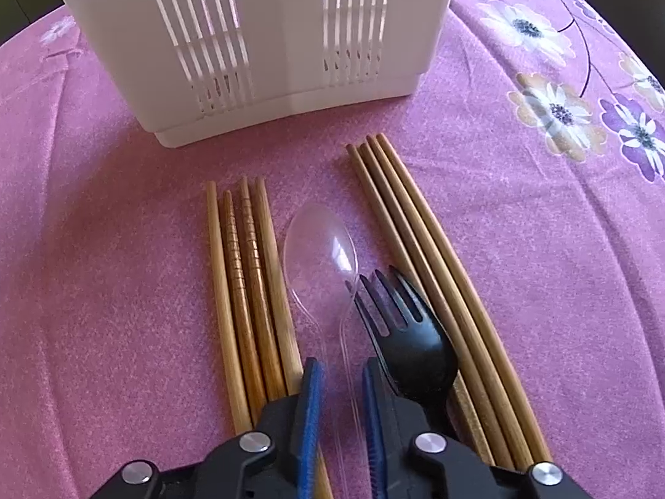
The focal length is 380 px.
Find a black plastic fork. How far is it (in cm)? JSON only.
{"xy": [417, 357], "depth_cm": 12.7}
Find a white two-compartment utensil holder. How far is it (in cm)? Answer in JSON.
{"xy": [232, 0], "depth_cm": 9.4}
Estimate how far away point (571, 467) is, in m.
0.12
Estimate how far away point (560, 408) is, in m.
0.13
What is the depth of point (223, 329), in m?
0.13
